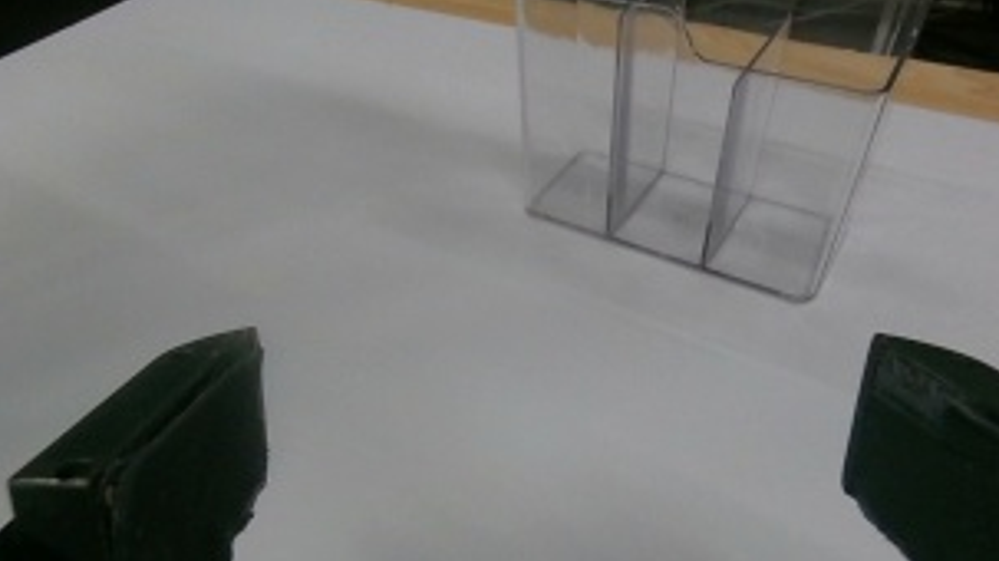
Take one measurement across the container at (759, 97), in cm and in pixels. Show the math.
True size ~ 12.5 cm
Edge pixels: (520, 24), (871, 139)
Size in the image = sqrt((871 - 520)**2 + (139 - 24)**2) = 369 px
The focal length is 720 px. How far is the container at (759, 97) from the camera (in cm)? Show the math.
Depth = focal length * true size / size in the image = 720 * 12.5 / 369 = 24.4 cm
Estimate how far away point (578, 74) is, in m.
0.259
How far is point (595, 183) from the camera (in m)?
0.288
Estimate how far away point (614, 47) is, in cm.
24.3
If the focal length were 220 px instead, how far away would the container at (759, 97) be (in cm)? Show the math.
Depth = focal length * true size / size in the image = 220 * 12.5 / 369 = 7.5 cm
